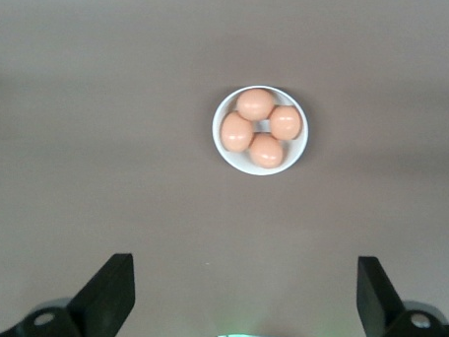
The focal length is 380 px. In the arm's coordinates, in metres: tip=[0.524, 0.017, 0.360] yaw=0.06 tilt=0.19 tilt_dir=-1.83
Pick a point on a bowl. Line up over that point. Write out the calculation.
Bowl: at (239, 161)
Where the gripper would land: (278, 95)
Offset right in the picture ~ -0.051 m
Offset up in the picture ~ -0.085 m
Picture right, in the arm's axes = (cos(yaw), sin(yaw)) = (cos(0.06), sin(0.06)) = (0.998, 0.060)
Picture up, in the arm's axes = (-sin(yaw), cos(yaw)) = (-0.060, 0.998)
Move = offset right * picture right + offset up * picture up = -0.051 * (0.998, 0.060) + (-0.085) * (-0.060, 0.998) = (-0.046, -0.088) m
New position = tip + move = (0.524, 0.017) + (-0.046, -0.088) = (0.478, -0.071) m
Distance to move = sqrt((-0.046)**2 + (-0.088)**2) = 0.099 m
Lined up before the move (within 0.02 m)? 0.099 >= 0.02, so no
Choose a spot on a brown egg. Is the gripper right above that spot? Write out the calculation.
Brown egg: at (266, 151)
Where the gripper would land: (278, 95)
Offset right in the picture ~ -0.015 m
Offset up in the picture ~ -0.067 m
Picture right, in the arm's axes = (cos(yaw), sin(yaw)) = (cos(0.06), sin(0.06)) = (0.998, 0.060)
Picture up, in the arm's axes = (-sin(yaw), cos(yaw)) = (-0.060, 0.998)
Move = offset right * picture right + offset up * picture up = -0.015 * (0.998, 0.060) + (-0.067) * (-0.060, 0.998) = (-0.011, -0.068) m
New position = tip + move = (0.524, 0.017) + (-0.011, -0.068) = (0.513, -0.051) m
Distance to move = sqrt((-0.011)**2 + (-0.068)**2) = 0.069 m
Lined up (within 0.02 m)? 0.069 >= 0.02, so no
